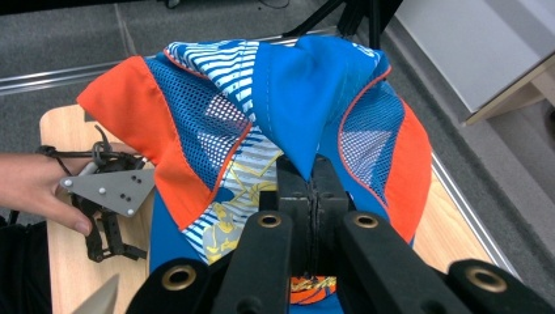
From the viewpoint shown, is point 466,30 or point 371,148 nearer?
point 371,148

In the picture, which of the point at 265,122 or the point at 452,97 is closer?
the point at 265,122

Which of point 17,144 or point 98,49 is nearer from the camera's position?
point 17,144

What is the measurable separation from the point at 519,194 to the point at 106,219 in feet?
5.28

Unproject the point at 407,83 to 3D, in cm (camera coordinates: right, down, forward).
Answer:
(69.3, -39.4, 149.1)

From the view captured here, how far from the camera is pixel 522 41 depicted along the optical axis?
1.10 meters

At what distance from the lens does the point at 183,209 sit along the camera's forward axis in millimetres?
141

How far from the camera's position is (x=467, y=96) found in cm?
135.4

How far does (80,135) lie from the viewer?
0.44 m

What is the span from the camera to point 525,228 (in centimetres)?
120.1

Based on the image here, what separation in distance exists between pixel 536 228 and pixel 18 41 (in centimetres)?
237.4

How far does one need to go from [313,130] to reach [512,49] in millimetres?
1459

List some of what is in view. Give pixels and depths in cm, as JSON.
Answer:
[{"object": "cap", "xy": [262, 111], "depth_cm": 10.1}]

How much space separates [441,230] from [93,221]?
49.9 cm

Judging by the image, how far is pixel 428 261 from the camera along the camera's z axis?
0.44 meters

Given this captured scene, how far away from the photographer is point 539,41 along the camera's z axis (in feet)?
3.46

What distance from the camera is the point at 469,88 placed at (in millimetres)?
1337

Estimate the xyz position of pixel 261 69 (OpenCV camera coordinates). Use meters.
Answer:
(-0.006, -0.033, 0.107)
